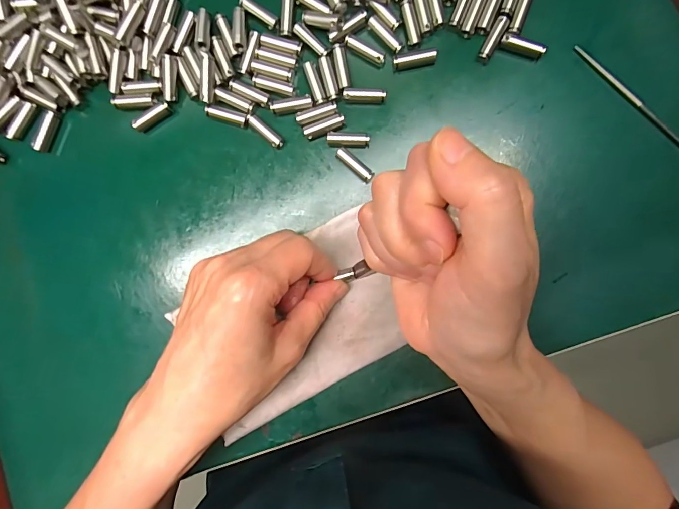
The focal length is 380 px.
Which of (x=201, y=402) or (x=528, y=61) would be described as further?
(x=528, y=61)

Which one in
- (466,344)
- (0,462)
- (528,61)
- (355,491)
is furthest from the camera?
(0,462)

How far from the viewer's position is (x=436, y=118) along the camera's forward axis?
22.2cm

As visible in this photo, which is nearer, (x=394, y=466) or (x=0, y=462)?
(x=394, y=466)

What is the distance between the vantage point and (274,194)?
0.768 feet

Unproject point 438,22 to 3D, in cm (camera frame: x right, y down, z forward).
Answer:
(5.6, -13.1, 21.3)

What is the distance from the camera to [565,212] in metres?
0.220

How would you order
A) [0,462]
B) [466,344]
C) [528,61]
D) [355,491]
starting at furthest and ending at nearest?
[0,462] → [528,61] → [355,491] → [466,344]

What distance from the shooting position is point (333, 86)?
22.1 centimetres

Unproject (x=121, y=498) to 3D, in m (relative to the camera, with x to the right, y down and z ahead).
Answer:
(-0.099, 0.112, 0.179)

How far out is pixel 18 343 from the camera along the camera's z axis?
0.900ft

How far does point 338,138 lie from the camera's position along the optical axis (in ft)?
0.730

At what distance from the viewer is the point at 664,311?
21.4 centimetres

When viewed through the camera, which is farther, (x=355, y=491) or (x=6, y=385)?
(x=6, y=385)

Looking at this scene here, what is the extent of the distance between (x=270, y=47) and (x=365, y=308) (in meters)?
0.162

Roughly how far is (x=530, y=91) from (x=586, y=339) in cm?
14.9

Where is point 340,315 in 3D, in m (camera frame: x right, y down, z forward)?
(0.001, 0.037, 0.228)

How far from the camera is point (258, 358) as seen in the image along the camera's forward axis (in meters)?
0.176

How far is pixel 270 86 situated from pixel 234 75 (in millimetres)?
23

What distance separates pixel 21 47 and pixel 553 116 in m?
0.312

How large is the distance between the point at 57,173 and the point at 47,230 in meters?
0.042

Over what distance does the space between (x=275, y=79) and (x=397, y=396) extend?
0.202 metres

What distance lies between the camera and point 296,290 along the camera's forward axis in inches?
8.40
